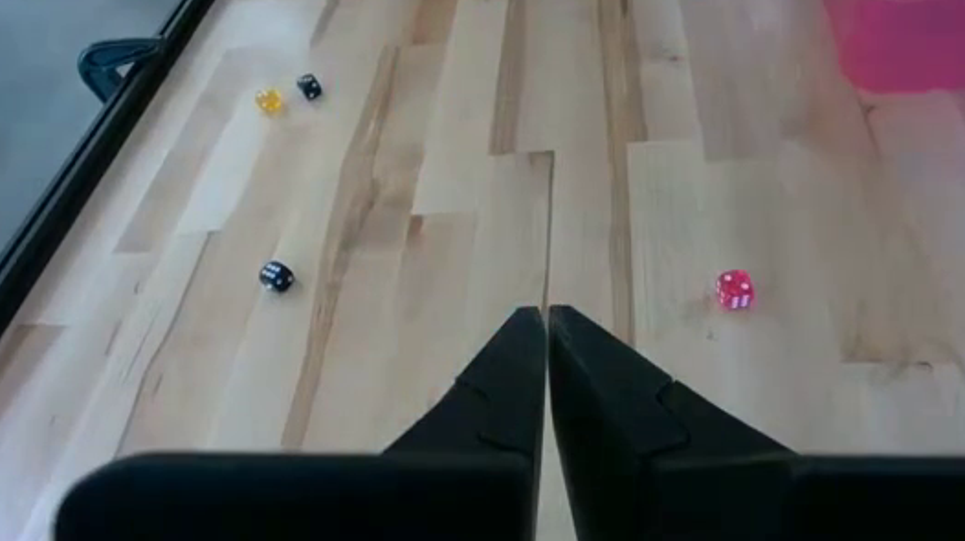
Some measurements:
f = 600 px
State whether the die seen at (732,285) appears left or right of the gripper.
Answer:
right
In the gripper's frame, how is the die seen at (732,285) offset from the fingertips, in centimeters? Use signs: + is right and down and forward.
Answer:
(10.4, 6.8, 15.7)
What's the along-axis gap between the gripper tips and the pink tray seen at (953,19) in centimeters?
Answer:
21.3
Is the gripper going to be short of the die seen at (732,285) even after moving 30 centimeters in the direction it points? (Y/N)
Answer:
N
